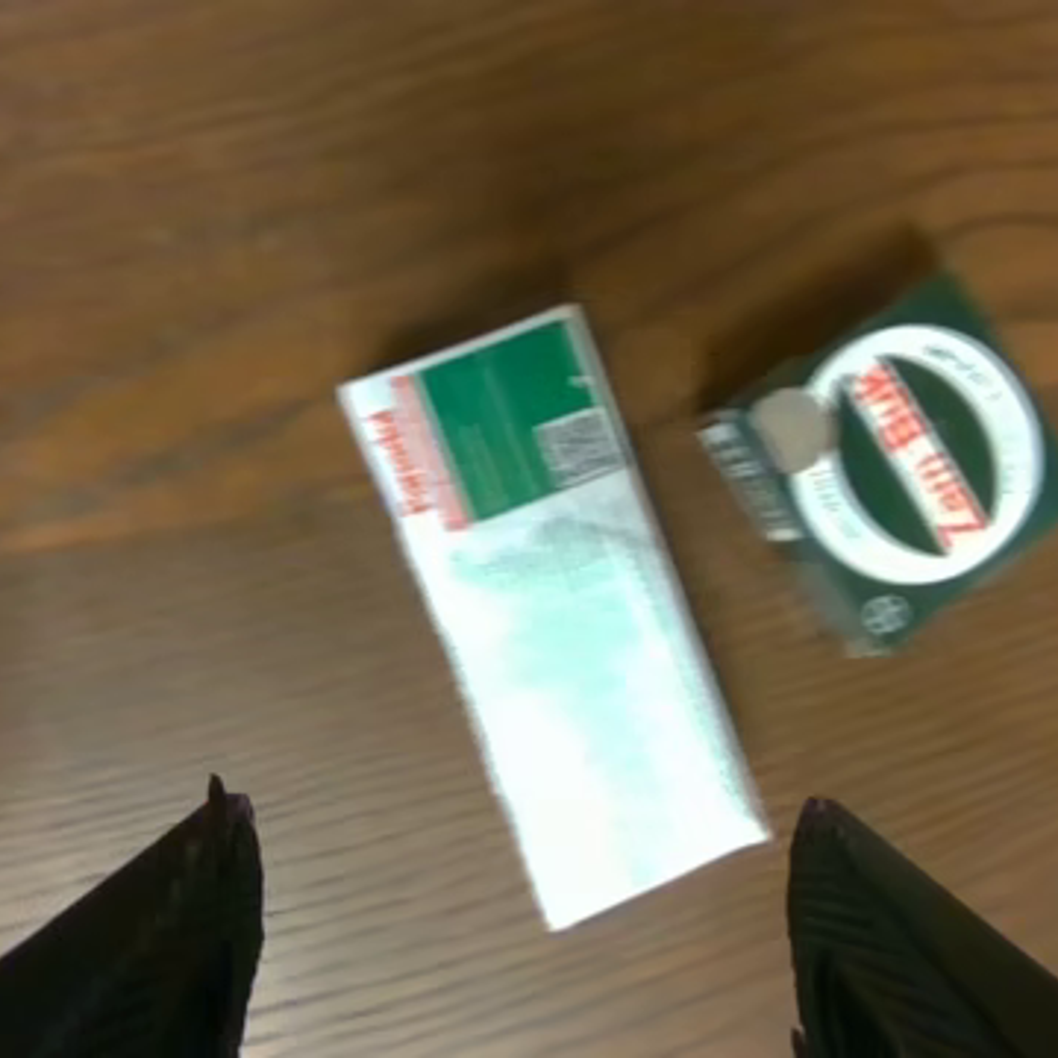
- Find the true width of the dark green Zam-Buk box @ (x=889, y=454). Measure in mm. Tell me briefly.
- Measured across, the dark green Zam-Buk box @ (x=889, y=454) comes to 63 mm.
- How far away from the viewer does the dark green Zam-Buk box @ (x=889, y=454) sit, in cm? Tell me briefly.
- The camera is separated from the dark green Zam-Buk box @ (x=889, y=454) by 20.4 cm.
